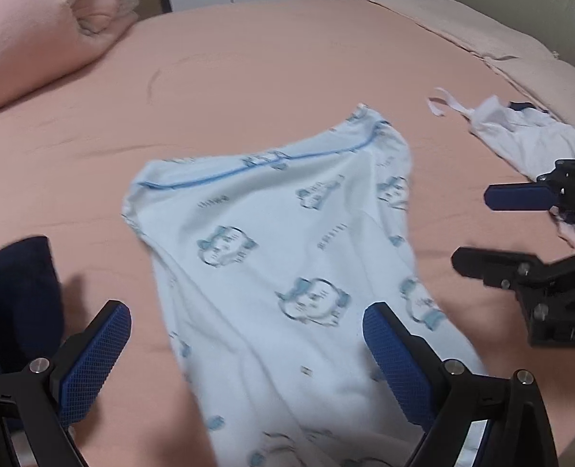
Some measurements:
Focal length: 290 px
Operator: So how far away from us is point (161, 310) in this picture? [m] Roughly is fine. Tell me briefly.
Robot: Depth: 0.19 m.
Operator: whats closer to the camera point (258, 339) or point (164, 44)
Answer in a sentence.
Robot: That would be point (258, 339).
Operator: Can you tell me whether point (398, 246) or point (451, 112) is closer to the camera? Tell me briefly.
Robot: Going with point (398, 246).
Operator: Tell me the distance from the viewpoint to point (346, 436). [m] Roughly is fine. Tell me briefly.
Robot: Roughly 0.12 m.
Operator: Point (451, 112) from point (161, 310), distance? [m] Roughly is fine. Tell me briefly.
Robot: Looks like 0.44 m.
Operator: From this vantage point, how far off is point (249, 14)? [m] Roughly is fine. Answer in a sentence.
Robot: It's about 0.73 m away.
